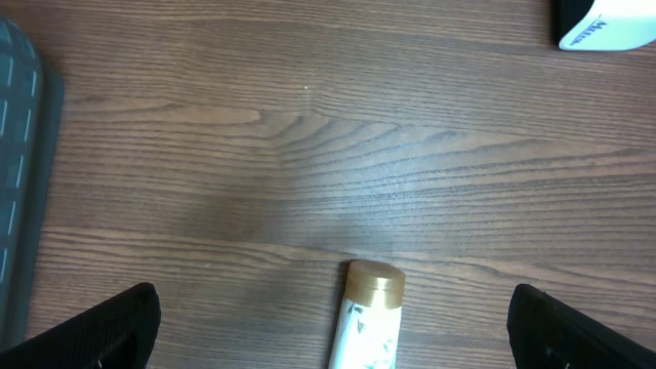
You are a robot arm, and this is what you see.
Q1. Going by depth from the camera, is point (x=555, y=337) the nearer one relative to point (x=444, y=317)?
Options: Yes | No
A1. Yes

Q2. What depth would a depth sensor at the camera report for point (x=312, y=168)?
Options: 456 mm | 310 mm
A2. 310 mm

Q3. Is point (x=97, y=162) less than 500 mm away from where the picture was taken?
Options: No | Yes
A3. Yes

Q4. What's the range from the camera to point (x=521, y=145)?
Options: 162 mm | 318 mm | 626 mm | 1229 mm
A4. 318 mm

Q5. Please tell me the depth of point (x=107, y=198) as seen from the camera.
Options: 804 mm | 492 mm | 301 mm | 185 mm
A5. 301 mm

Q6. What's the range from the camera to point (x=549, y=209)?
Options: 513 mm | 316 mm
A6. 316 mm

